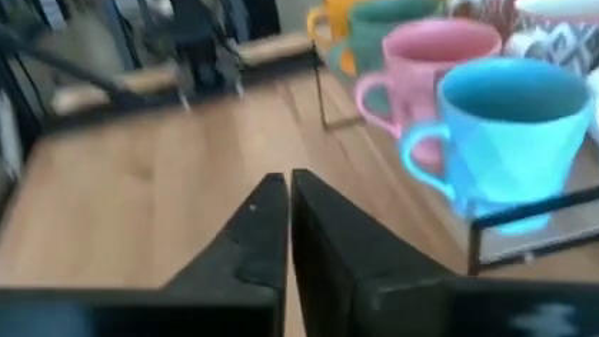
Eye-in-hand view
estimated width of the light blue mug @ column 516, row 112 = 8.8 centimeters
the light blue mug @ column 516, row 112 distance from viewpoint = 33.4 centimeters
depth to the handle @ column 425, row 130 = 30.6 centimeters
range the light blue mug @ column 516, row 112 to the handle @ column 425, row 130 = 8.4 centimeters
